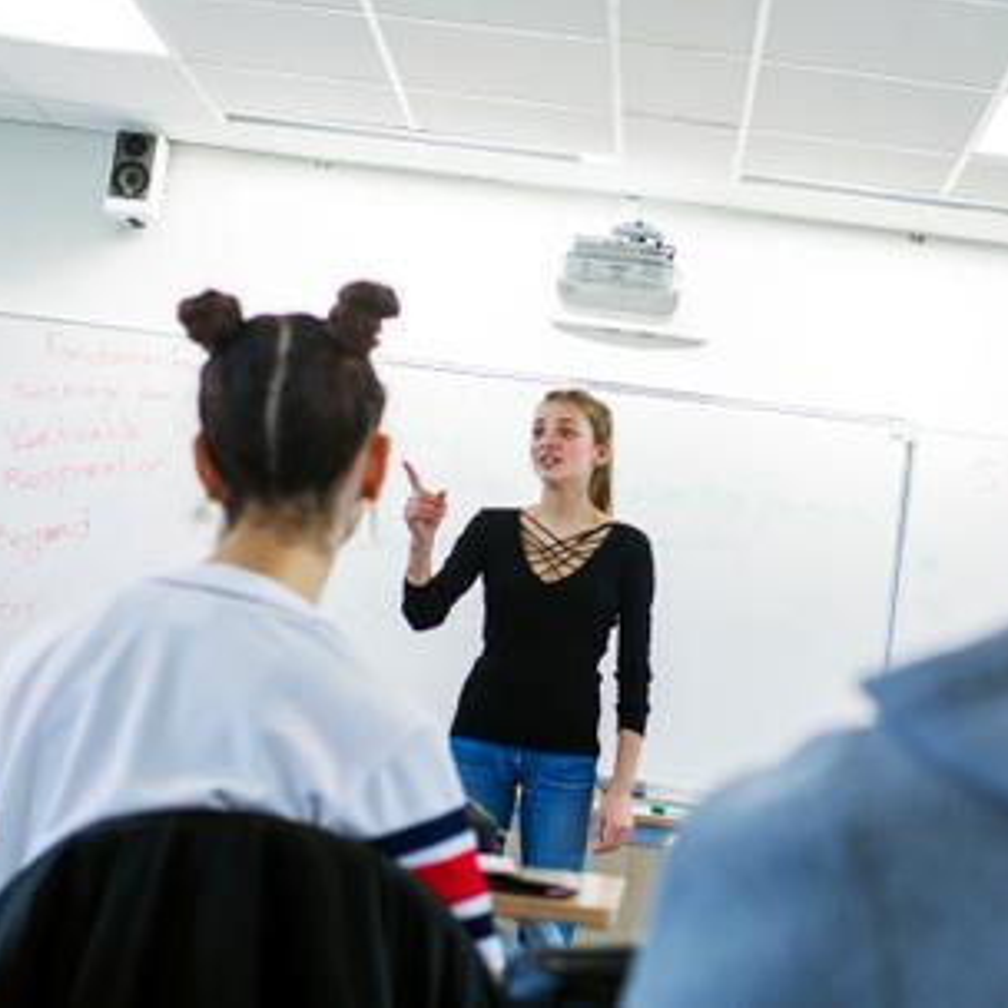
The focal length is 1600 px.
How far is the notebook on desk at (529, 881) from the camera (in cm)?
181.1
